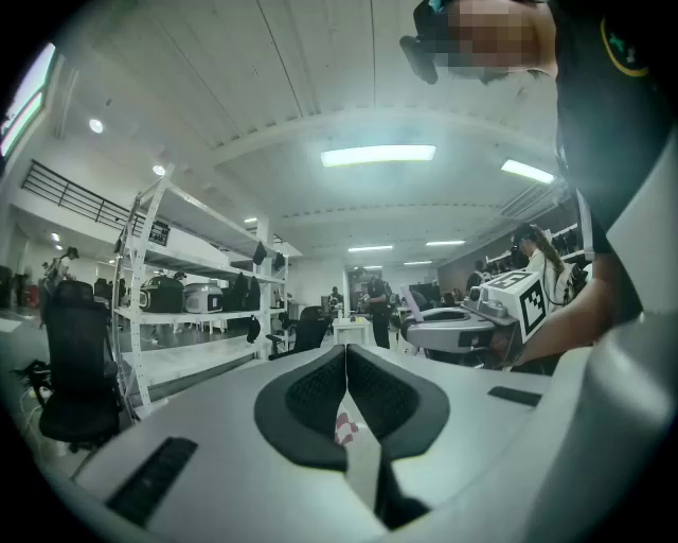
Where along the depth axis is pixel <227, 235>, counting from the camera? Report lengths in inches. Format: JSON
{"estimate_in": 60.6}
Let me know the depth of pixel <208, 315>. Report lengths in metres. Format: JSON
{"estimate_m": 1.020}
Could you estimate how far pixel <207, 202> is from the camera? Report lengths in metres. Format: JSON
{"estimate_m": 3.856}
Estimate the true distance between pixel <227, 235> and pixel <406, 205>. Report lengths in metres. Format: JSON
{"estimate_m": 3.097}
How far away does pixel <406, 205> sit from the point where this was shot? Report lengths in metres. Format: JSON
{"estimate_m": 2.979}
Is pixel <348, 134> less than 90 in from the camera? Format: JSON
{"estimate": true}
